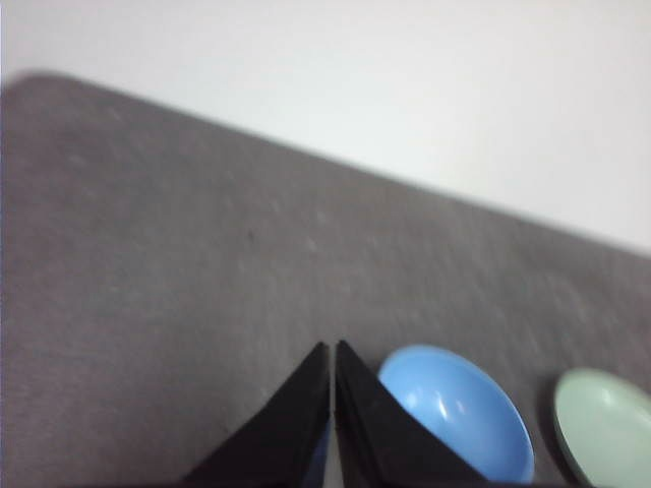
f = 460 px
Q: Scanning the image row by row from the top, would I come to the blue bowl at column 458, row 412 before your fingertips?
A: no
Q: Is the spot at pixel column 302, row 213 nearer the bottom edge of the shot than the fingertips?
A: no
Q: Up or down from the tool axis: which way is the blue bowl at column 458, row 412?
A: down
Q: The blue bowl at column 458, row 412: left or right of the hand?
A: right
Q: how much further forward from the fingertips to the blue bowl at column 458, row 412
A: 233 millimeters
